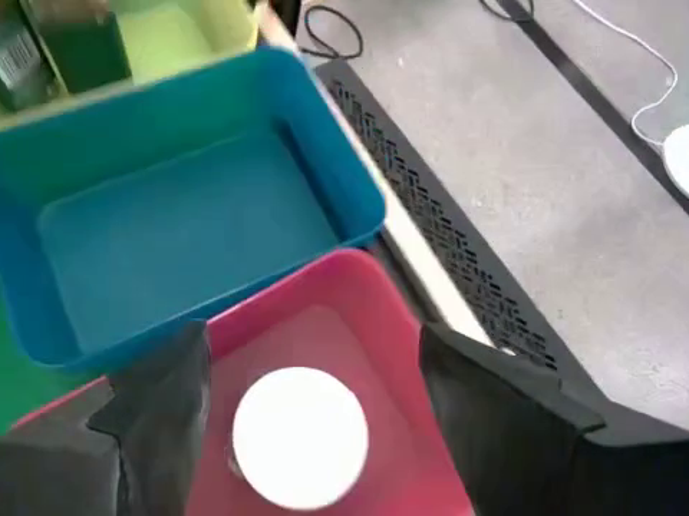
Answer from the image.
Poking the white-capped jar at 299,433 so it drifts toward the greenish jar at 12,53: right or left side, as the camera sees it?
right
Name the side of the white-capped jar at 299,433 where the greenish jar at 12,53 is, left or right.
left
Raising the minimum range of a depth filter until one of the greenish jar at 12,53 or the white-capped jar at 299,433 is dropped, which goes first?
the white-capped jar
